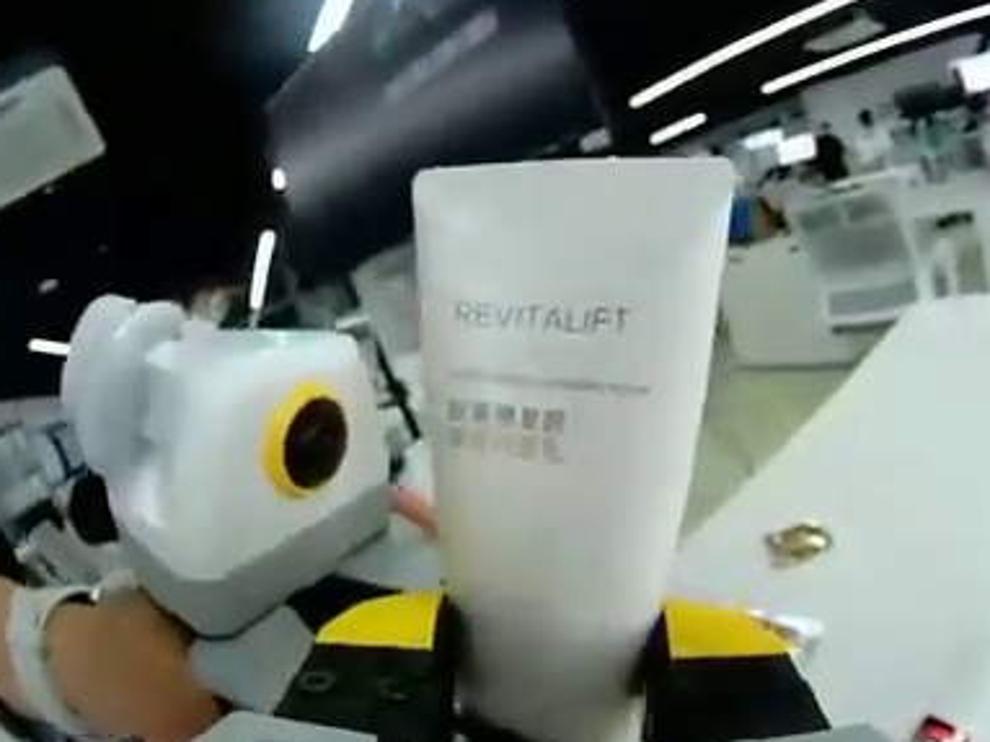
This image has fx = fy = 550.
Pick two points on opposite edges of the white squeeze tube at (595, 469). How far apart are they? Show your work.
Actual span ≈ 4.0 cm
Edge pixels: (435, 469), (691, 469)
Span in pixels = 691 − 435 = 256 px
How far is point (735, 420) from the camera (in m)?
2.59
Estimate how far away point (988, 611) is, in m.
0.28
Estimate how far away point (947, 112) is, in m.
3.54
